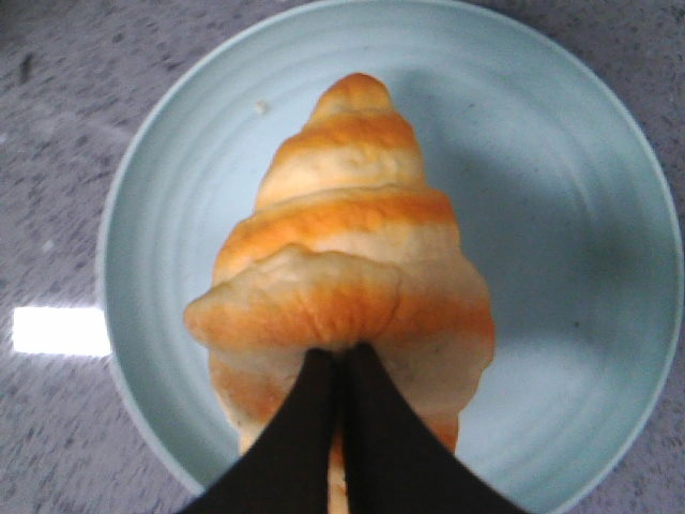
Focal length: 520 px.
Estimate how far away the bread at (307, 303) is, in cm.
12.3
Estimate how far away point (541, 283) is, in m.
0.207
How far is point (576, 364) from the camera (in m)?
0.208
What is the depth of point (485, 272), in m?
0.207
